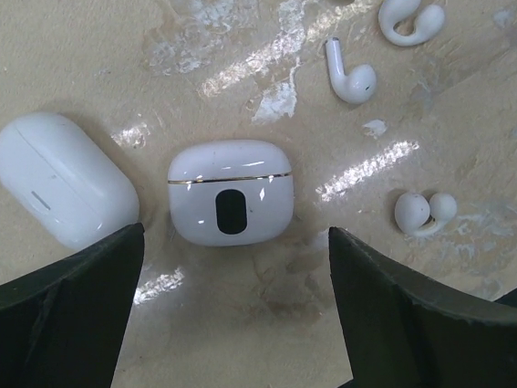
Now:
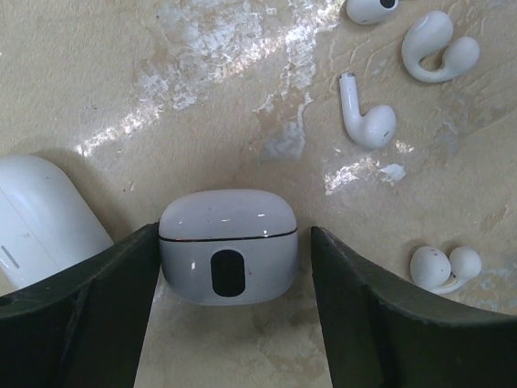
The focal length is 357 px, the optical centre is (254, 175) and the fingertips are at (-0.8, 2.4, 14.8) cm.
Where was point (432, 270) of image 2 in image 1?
[413, 209]
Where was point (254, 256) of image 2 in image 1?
[254, 194]
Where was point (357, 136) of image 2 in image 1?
[342, 92]
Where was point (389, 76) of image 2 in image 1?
[369, 41]
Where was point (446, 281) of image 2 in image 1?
[426, 223]
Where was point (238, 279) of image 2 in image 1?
[240, 217]
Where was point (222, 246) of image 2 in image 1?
[226, 186]
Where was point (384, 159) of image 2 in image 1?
[367, 115]
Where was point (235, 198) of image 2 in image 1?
[236, 146]
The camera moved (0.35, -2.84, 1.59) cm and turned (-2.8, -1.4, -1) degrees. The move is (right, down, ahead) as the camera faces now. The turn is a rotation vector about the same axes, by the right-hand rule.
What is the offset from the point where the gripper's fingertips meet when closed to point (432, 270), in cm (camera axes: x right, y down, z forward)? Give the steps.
Match in image 1: (413, 209)
Lens distortion: small
With the camera's turn undone = (413, 209) rotated by (2.8, 1.4, 1) degrees = (422, 195)
Shift in y = 195 - 270 = -75 px
Pixels from centre = 195 - 175 = 20 px
Depth = (focal length * move down - pixels from centre * move ahead) / shift = (357 * (-2.84) - 20 * 1.59) / (-75) = (-1013.88 - 31.8) / (-75) = -1045.68 / (-75) = 13.9 cm
Right of the camera = (x - centre x) * depth / focal length = (432 - 254) * 13.9 / 357 = 6.9 cm
Down from the camera = (y - centre y) * depth / focal length = (270 - 175) * 13.9 / 357 = 3.7 cm
From the fingertips = (right, down, depth) - fingertips = (6.9, 3.7, 13.9) - (-0.8, 2.4, 14.8) = (7.7, 1.3, -0.9) cm
If I closed now, would that point be between the fingertips? no
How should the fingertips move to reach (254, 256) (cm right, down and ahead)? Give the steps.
Match in image 1: (254, 194)
Lens distortion: small
With the camera's turn undone = (254, 194) rotated by (2.8, 1.4, 1) degrees = (263, 177)
Shift in y = 177 - 256 = -79 px
Pixels from centre = 177 - 175 = 2 px
Depth = (focal length * move down - pixels from centre * move ahead) / shift = (357 * (-2.84) - 2 * 1.59) / (-79) = (-1013.88 - 3.18) / (-79) = -1017.06 / (-79) = 12.9 cm
Right of the camera = (x - centre x) * depth / focal length = (254 - 254) * 12.9 / 357 = 0.0 cm
Down from the camera = (y - centre y) * depth / focal length = (256 - 175) * 12.9 / 357 = 2.9 cm
From the fingertips = (right, down, depth) - fingertips = (0.0, 2.9, 12.9) - (-0.8, 2.4, 14.8) = (0.8, 0.5, -1.9) cm
If I closed now, would that point be between the fingertips? maybe
